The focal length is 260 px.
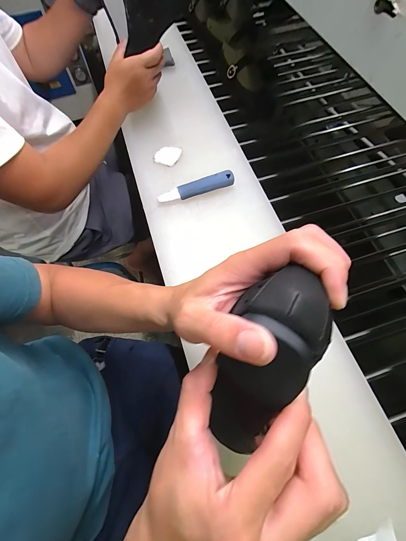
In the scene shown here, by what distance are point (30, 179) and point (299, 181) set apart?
565 millimetres

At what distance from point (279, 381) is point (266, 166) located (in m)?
0.568

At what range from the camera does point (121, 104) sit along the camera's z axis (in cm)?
53.2

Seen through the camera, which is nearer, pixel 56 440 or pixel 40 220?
pixel 56 440

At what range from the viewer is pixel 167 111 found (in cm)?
58.5

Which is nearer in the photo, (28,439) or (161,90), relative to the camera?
(28,439)

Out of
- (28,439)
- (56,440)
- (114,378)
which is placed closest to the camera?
(28,439)

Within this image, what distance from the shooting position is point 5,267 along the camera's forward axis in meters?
0.285

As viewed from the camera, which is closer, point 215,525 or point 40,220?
point 215,525

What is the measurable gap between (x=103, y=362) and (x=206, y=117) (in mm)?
554

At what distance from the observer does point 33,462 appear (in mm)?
249

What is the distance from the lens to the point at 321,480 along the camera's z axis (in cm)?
15.4

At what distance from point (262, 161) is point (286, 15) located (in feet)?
1.918

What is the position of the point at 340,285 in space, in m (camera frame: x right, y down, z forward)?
(0.083, 0.008, 0.157)

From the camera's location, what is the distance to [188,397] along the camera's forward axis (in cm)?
19.5

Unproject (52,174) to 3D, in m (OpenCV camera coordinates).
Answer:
(-0.257, -0.166, 0.435)

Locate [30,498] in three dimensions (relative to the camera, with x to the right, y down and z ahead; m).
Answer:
(-0.156, 0.205, 0.235)

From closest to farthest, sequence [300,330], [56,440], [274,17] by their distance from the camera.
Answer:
[300,330] < [56,440] < [274,17]

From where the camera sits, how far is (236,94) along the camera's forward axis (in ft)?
2.376

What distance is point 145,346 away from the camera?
53.1cm

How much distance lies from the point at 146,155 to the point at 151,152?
15 millimetres

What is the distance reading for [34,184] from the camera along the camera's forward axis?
42.1 centimetres

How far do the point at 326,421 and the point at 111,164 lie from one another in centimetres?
75.9
